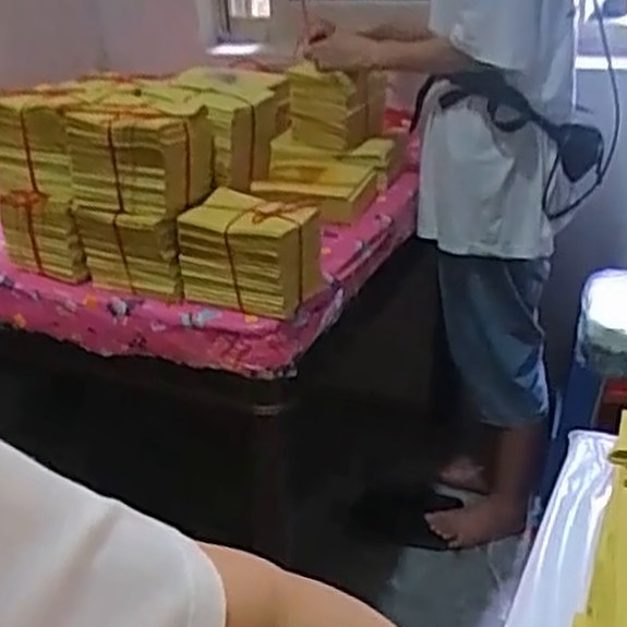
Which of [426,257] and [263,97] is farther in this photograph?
[426,257]

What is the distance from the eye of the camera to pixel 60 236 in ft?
4.313

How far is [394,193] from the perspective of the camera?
5.608ft

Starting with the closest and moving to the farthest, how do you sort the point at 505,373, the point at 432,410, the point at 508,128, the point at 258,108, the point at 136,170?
1. the point at 136,170
2. the point at 258,108
3. the point at 508,128
4. the point at 505,373
5. the point at 432,410

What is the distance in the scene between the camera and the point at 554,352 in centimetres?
180.6

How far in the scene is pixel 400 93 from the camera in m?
1.904

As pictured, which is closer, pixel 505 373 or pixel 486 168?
pixel 486 168

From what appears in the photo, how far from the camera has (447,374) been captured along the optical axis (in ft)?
6.453

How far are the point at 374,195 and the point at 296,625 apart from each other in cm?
138.1

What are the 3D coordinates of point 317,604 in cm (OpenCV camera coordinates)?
(0.2, 12.0, 35.2)

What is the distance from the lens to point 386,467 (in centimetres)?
229.6

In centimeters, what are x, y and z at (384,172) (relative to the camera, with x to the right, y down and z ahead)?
(13.5, -26.8, 170.2)

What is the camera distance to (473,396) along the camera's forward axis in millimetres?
1974

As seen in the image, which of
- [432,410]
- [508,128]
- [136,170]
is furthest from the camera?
[432,410]

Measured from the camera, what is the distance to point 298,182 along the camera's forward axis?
1591mm

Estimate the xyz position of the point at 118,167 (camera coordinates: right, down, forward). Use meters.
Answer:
(-0.268, -0.200, 1.199)

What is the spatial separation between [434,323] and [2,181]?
92.7 cm

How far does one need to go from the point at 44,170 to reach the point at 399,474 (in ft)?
4.370

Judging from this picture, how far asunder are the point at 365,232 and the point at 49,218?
0.569 meters

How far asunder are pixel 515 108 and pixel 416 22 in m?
0.419

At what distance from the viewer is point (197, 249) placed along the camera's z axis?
4.009 feet

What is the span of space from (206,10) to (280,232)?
1360 millimetres

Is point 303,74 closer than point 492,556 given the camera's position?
Yes
